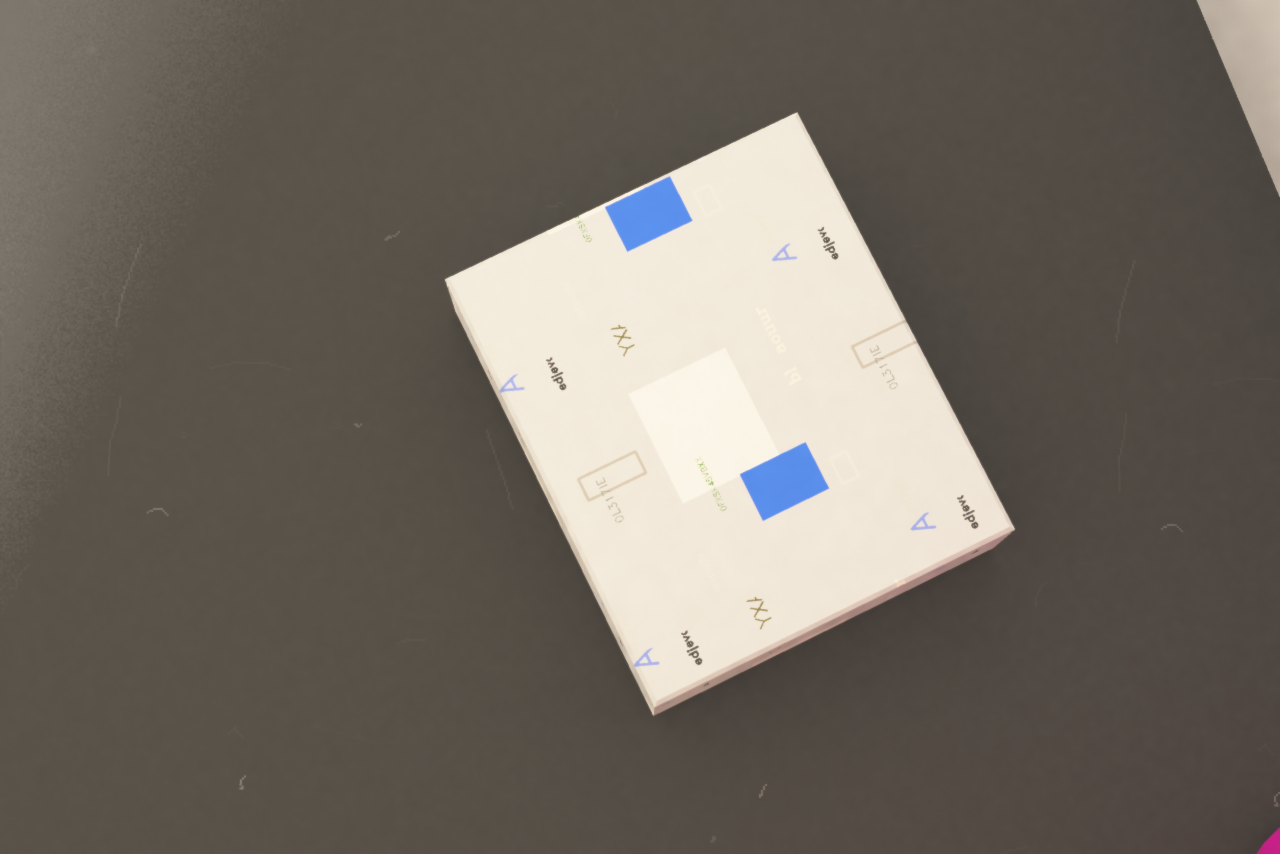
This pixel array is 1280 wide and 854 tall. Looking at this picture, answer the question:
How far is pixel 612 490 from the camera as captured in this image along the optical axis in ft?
1.408

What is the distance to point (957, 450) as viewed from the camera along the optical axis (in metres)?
0.431

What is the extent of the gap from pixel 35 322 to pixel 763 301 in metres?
0.141

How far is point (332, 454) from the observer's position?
0.458m

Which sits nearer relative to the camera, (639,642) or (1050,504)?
(639,642)

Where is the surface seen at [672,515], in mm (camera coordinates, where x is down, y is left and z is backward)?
(16, -6, -428)

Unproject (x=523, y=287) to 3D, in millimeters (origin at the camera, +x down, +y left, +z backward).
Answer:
(-25, 21, -436)

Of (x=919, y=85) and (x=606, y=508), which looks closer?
(x=606, y=508)

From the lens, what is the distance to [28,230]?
18.34 inches

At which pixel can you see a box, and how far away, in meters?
(727, 412), 0.432 meters

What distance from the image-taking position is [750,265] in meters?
0.436

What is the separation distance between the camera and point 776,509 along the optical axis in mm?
429

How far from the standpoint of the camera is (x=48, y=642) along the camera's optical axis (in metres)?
0.452

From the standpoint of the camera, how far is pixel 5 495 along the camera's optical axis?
17.99 inches

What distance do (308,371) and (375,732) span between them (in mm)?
70

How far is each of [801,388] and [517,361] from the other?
0.051 m

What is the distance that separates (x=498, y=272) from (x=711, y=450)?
0.165ft

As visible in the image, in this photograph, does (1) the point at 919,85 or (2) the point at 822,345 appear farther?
(1) the point at 919,85
